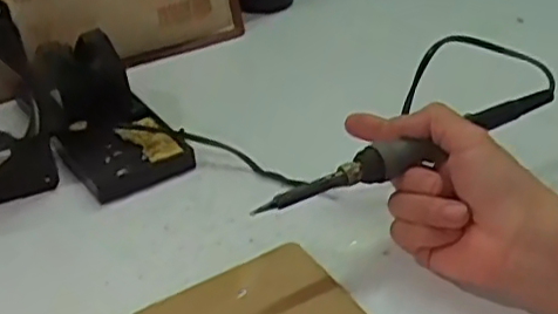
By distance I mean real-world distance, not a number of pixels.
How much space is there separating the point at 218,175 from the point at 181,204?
0.039 meters

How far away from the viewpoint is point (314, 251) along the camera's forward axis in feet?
1.396

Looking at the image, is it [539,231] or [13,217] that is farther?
[13,217]

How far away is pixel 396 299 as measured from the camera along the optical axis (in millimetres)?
386

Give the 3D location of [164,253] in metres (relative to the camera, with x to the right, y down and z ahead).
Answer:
(-0.068, 0.058, 0.428)

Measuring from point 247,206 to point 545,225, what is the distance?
181 millimetres

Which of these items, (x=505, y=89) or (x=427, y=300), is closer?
(x=427, y=300)

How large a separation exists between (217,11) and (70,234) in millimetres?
274

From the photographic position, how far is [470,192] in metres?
0.367

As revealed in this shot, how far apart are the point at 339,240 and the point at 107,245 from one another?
140 mm

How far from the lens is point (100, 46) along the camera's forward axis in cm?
50.3

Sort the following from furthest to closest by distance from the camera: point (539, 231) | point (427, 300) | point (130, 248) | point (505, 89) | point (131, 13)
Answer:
point (131, 13) > point (505, 89) > point (130, 248) > point (427, 300) > point (539, 231)

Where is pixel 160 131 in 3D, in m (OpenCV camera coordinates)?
(-0.083, -0.017, 0.504)

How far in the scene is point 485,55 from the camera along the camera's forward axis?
491mm

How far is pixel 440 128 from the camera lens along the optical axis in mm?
390

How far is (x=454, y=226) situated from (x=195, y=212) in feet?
0.546

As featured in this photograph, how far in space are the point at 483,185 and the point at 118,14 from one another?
0.350 metres

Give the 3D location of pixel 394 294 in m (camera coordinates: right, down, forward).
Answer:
(0.064, 0.076, 0.390)

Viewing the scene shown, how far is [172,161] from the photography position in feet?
1.624

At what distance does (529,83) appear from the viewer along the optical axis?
49.6 cm

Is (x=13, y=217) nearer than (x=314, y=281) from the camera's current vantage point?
No

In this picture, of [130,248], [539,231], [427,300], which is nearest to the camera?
[539,231]

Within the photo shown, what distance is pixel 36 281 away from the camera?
16.46 inches
